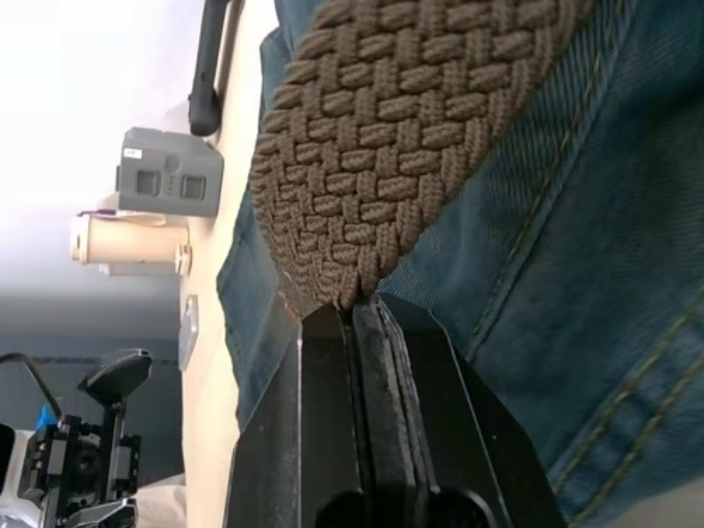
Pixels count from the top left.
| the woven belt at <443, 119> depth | 7.3 cm |
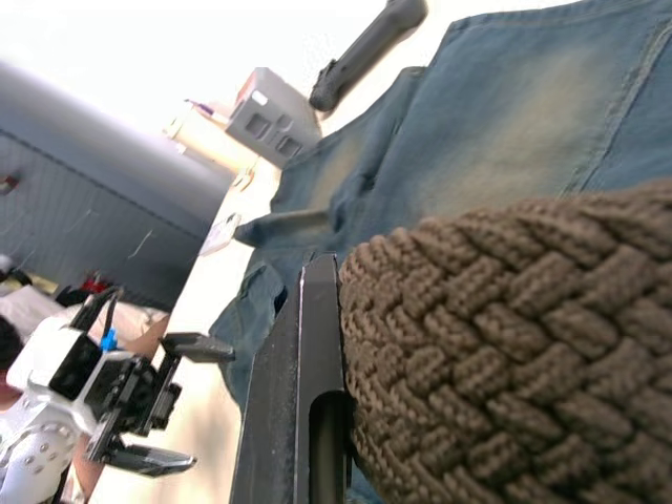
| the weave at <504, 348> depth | 5.4 cm |
